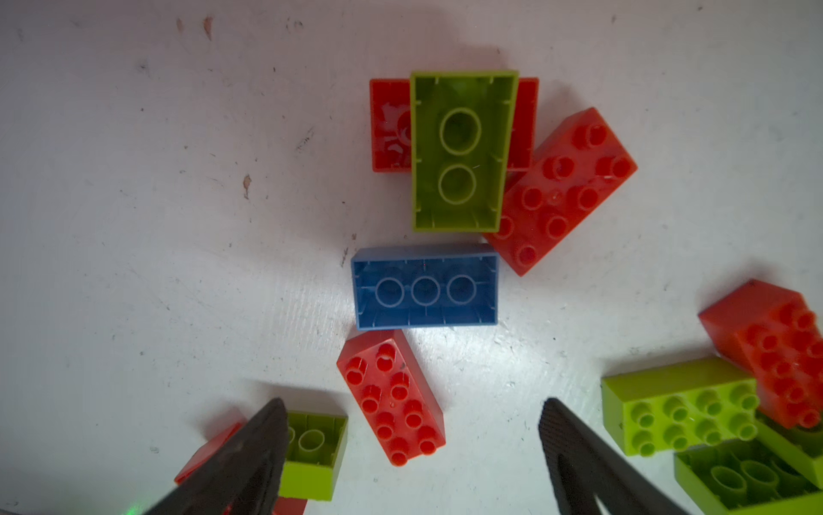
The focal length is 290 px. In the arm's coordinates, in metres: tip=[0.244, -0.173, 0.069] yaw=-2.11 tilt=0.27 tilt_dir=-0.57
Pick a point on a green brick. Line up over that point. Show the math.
Green brick: at (678, 406)
Spot straight below the gripper: (410, 328)
Error right in the image ≈ 0.131 m
Error up in the image ≈ -0.029 m
Image right, in the arm's axes = (cos(yaw), sin(yaw)) = (cos(-2.11), sin(-2.11)) = (-0.513, -0.858)
Image up, in the arm's axes = (-sin(yaw), cos(yaw)) = (0.858, -0.513)
Move = error right · image right + error up · image up = 0.131 · (-0.513, -0.858) + (-0.029) · (0.858, -0.513) = (-0.092, -0.098) m
New position = tip + move = (0.244, -0.173) + (-0.092, -0.098) = (0.152, -0.271) m
Length of the move = √((-0.092)² + (-0.098)²) = 0.134 m
Lined up before moving (within 0.02 m)? 0.134 ≥ 0.02, so no
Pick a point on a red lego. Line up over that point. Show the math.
Red lego: at (378, 365)
Spot straight below the gripper: (410, 328)
Error right in the image ≈ -0.015 m
Error up in the image ≈ -0.008 m
Image right, in the arm's axes = (cos(yaw), sin(yaw)) = (cos(-2.11), sin(-2.11)) = (-0.513, -0.858)
Image up, in the arm's axes = (-sin(yaw), cos(yaw)) = (0.858, -0.513)
Move = error right · image right + error up · image up = -0.015 · (-0.513, -0.858) + (-0.008) · (0.858, -0.513) = (0.001, 0.017) m
New position = tip + move = (0.244, -0.173) + (0.001, 0.017) = (0.245, -0.156) m
Length of the move = √(0.001² + 0.017²) = 0.017 m
Lined up before moving (within 0.02 m)? 0.017 < 0.02, so yes
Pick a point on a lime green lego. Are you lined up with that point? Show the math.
Lime green lego: at (461, 102)
Spot straight below the gripper: (410, 328)
Error right in the image ≈ 0.016 m
Error up in the image ≈ 0.094 m
Image right, in the arm's axes = (cos(yaw), sin(yaw)) = (cos(-2.11), sin(-2.11)) = (-0.513, -0.858)
Image up, in the arm's axes = (-sin(yaw), cos(yaw)) = (0.858, -0.513)
Move = error right · image right + error up · image up = 0.016 · (-0.513, -0.858) + 0.094 · (0.858, -0.513) = (0.072, -0.062) m
New position = tip + move = (0.244, -0.173) + (0.072, -0.062) = (0.316, -0.235) m
Length of the move = √(0.072² + (-0.062)²) = 0.095 m
Lined up (within 0.02 m)? 0.095 ≥ 0.02, so no
